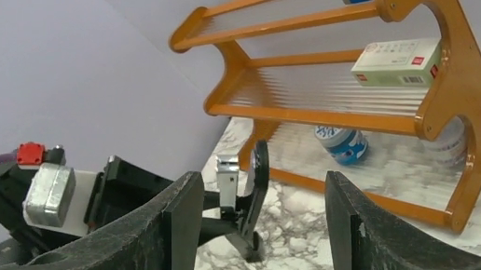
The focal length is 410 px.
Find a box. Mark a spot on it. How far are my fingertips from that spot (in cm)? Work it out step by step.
Where the fingertips would meet: at (265, 180), depth ≈ 14.9 cm
Box: at (397, 63), depth ≈ 48.8 cm
Forward = object depth - fingertip depth = 48.8 - 14.9 = 33.9 cm
Right of the fingertips ≈ 14.7 cm
Down from the fingertips ≈ -9.8 cm
Distance = √(forward² + right² + down²) = √(33.9² + 14.7² + (-9.8)²) = 38.2 cm
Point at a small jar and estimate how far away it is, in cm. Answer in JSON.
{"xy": [345, 142], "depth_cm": 64.8}
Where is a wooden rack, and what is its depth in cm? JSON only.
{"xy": [262, 91], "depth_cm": 76.0}
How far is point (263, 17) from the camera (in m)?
0.647
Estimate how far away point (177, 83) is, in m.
1.029
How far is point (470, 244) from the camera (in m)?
0.488
